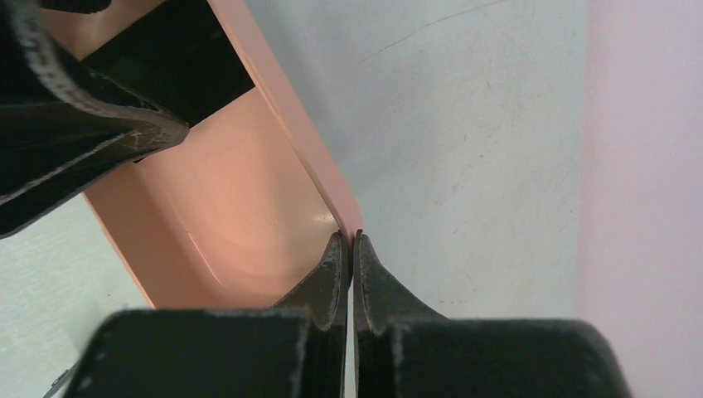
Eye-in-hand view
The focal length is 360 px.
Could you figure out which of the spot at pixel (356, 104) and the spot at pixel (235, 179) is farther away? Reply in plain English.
The spot at pixel (356, 104) sits farther back.
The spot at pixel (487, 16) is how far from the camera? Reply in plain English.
Roughly 35.8 cm.
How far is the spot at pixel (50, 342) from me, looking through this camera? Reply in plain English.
Depth: 21.9 cm.
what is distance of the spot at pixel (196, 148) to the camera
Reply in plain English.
The depth is 17.7 cm.
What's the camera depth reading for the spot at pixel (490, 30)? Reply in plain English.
It's 36.4 cm away.
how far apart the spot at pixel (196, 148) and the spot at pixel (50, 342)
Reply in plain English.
About 16.4 cm apart.
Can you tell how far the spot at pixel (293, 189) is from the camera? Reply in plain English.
The spot at pixel (293, 189) sits about 17.3 cm away.
